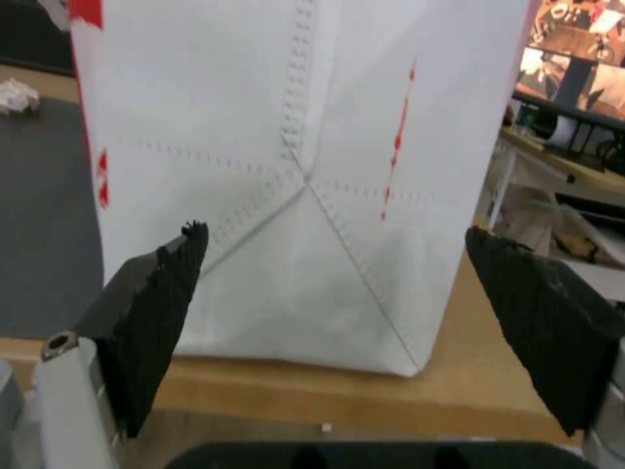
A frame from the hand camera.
Q1. Say which is nearer to the lens: the spot at pixel (71, 254) or the spot at pixel (245, 225).
a: the spot at pixel (245, 225)
b: the spot at pixel (71, 254)
A1. a

Q2. What distance is the spot at pixel (534, 154) from the camera at?
a: 171 centimetres
b: 106 centimetres
A2. b

Q3. What's the range from the camera to the spot at pixel (505, 421)?
a: 74 centimetres
b: 40 centimetres
c: 22 centimetres
A3. c

Q4. which of the spot at pixel (83, 149) and the spot at pixel (73, 270) does the camera see from farther away
a: the spot at pixel (73, 270)
b: the spot at pixel (83, 149)
A4. b

Q5. the depth at the spot at pixel (456, 386)?
a: 72 centimetres
b: 33 centimetres
c: 22 centimetres
d: 49 centimetres
A5. c

Q6. Next, the distance between the spot at pixel (245, 225) and the spot at pixel (534, 154).
a: 120 centimetres
b: 260 centimetres
A6. a

